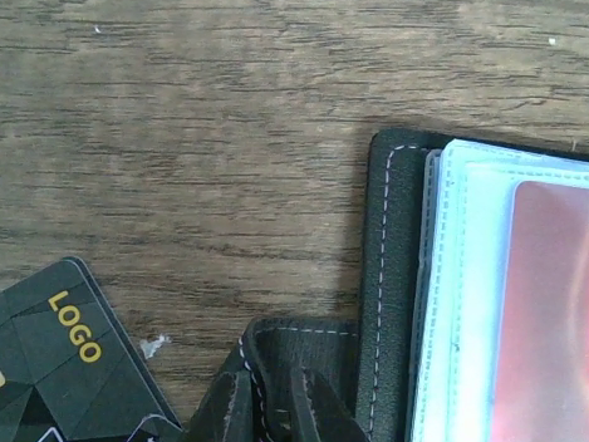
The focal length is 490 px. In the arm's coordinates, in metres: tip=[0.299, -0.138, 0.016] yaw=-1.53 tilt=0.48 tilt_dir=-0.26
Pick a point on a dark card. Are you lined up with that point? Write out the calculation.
Dark card: at (0, 415)
Where the gripper would land: (271, 400)
Gap right in the picture ≈ -0.052 m
Gap up in the picture ≈ -0.002 m
Picture right, in the arm's axes = (cos(yaw), sin(yaw)) = (cos(-1.53), sin(-1.53)) = (0.041, -0.999)
Picture up, in the arm's axes = (-sin(yaw), cos(yaw)) = (0.999, 0.041)
Move = gap right · picture right + gap up · picture up = -0.052 · (0.041, -0.999) + (-0.002) · (0.999, 0.041) = (-0.004, 0.052) m
Target = tip + move = (0.299, -0.138) + (-0.004, 0.052) = (0.295, -0.086) m
Distance to move = √((-0.004)² + 0.052²) = 0.052 m
Lined up (within 0.02 m)? 0.052 ≥ 0.02, so no
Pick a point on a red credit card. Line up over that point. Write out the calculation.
Red credit card: at (580, 379)
Where the gripper would land: (271, 400)
Gap right in the picture ≈ 0.064 m
Gap up in the picture ≈ 0.002 m
Picture right, in the arm's axes = (cos(yaw), sin(yaw)) = (cos(-1.53), sin(-1.53)) = (0.041, -0.999)
Picture up, in the arm's axes = (-sin(yaw), cos(yaw)) = (0.999, 0.041)
Move = gap right · picture right + gap up · picture up = 0.064 · (0.041, -0.999) + 0.002 · (0.999, 0.041) = (0.005, -0.064) m
Target = tip + move = (0.299, -0.138) + (0.005, -0.064) = (0.304, -0.202) m
Distance to move = √(0.005² + (-0.064)²) = 0.064 m
Lined up before moving (within 0.02 m)? 0.064 ≥ 0.02, so no
